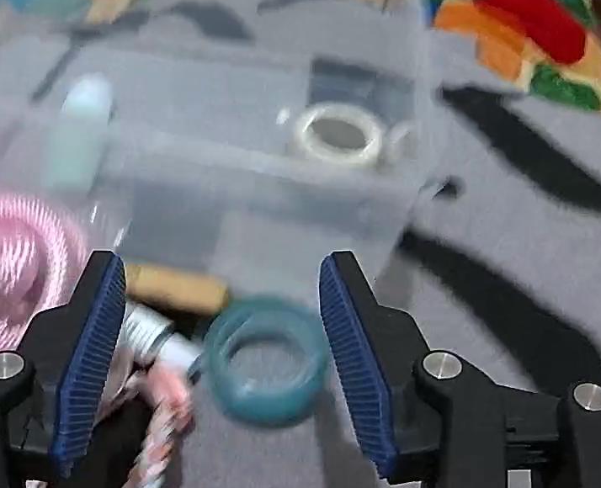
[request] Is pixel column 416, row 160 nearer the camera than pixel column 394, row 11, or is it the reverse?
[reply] pixel column 416, row 160
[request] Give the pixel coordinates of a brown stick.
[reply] column 183, row 288
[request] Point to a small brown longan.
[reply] No small brown longan visible
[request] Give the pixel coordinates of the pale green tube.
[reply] column 82, row 128
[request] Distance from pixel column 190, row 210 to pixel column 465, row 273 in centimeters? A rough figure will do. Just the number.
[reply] 11
